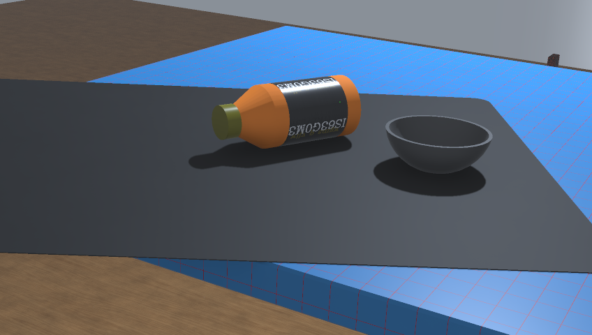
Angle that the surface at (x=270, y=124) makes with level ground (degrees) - 88 degrees
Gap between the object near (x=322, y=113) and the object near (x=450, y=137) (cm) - 3.8cm
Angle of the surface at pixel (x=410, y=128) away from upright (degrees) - 24 degrees
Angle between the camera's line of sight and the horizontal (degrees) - 20 degrees
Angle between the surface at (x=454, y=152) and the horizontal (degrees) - 74 degrees
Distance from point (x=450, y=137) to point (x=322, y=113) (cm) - 11.7cm
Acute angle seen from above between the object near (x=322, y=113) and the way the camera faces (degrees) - 56 degrees
